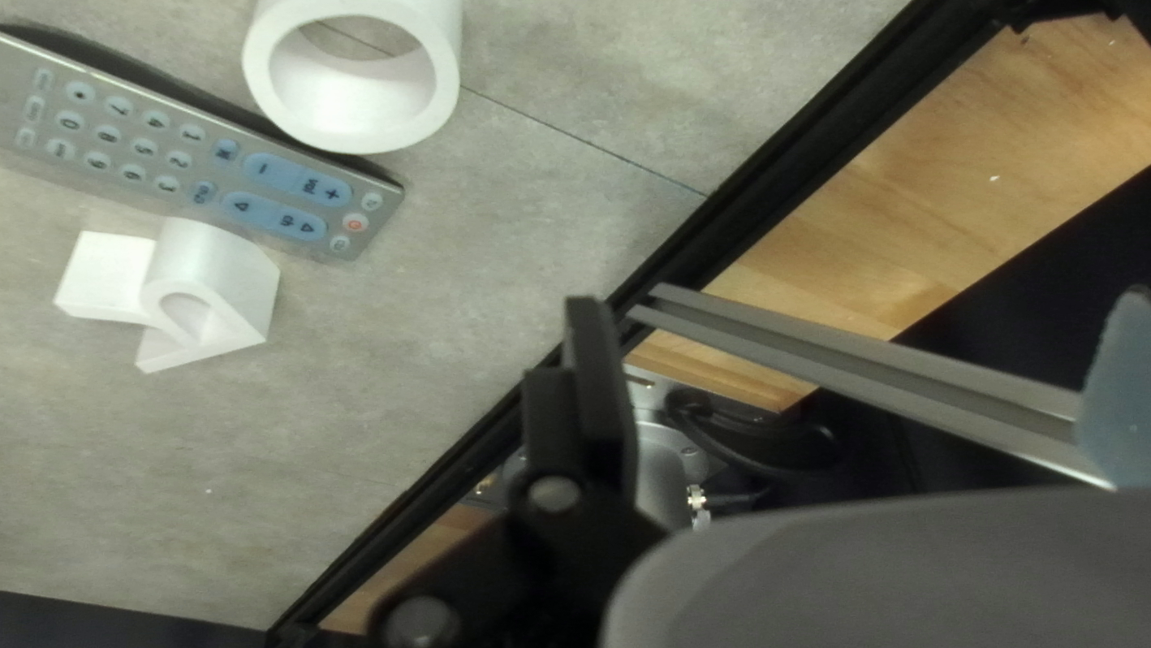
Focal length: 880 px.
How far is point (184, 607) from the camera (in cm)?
73.5
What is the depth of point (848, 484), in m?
0.49
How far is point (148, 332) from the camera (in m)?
0.40
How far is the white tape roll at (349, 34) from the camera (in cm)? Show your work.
True size ≈ 6.2 cm
Edge pixels: (249, 30), (460, 39)
Apparent size = √((460 - 249)² + (39 - 30)²) = 211 px
Depth = focal length · true size / apparent size = 880 · 6.2 / 211 = 25.9 cm
